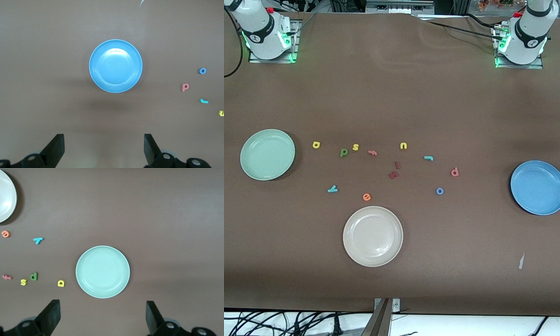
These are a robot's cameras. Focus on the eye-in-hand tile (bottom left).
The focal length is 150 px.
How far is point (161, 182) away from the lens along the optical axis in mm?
516

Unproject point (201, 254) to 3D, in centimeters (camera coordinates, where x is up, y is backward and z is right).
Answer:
(-0.9, -54.5, 33.8)

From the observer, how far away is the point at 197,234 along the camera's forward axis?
53.6cm

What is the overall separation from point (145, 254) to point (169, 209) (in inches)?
7.35

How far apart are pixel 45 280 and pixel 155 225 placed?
471mm

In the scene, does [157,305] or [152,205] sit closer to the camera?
[152,205]

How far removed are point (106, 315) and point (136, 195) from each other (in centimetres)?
47.5

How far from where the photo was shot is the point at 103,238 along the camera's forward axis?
1.793 ft

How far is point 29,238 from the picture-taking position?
55.4cm

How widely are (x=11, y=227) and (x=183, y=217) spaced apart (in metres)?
0.64

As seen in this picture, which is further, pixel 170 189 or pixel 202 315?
pixel 202 315

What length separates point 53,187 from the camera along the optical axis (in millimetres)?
527

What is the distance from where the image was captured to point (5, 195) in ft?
1.72

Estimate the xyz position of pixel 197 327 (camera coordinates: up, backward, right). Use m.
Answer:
(-0.052, -0.100, 0.059)

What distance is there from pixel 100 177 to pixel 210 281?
0.57 metres

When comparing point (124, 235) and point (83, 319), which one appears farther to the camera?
point (83, 319)

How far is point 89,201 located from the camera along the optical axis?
53.1cm

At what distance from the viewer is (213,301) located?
0.57 m

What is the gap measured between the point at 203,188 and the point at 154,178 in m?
0.18

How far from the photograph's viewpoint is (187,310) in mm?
573

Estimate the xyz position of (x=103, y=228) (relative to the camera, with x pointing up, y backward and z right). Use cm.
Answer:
(8.6, -54.2, -3.1)
